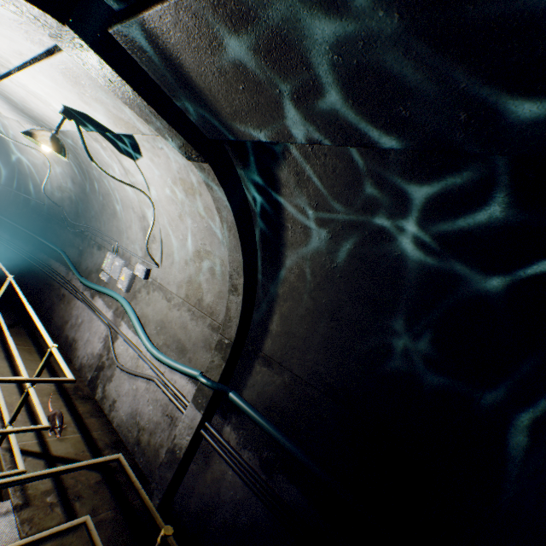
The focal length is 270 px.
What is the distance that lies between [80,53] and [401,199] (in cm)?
203

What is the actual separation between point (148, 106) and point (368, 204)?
158cm

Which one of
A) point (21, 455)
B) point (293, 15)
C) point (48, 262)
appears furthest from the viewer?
point (48, 262)

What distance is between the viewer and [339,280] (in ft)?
8.02

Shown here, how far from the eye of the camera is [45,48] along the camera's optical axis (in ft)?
7.33

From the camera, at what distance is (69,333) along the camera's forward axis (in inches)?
228

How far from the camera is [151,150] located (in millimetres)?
3229

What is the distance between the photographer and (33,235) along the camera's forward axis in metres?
6.91

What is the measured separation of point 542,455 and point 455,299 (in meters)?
1.16

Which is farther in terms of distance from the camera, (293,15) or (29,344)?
(29,344)

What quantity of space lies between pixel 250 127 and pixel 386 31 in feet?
3.29

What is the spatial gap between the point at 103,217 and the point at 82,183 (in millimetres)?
955

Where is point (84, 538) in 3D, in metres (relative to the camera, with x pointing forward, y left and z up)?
(2.63, 1.82, -2.56)

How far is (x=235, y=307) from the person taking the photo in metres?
3.24

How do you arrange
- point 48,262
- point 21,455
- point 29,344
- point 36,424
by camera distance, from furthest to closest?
point 48,262 > point 29,344 > point 36,424 > point 21,455

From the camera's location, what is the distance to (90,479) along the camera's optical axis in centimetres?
323

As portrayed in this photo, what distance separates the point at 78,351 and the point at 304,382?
4.92 meters

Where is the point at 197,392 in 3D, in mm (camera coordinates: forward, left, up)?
(3393, 938, -1490)

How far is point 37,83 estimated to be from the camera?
9.08 feet

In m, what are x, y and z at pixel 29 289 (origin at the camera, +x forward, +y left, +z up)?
(6.74, 6.01, -0.41)

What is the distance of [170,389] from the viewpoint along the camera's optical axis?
3.93 meters

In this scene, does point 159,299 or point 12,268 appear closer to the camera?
point 159,299

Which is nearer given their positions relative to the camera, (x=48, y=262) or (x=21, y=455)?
(x=21, y=455)
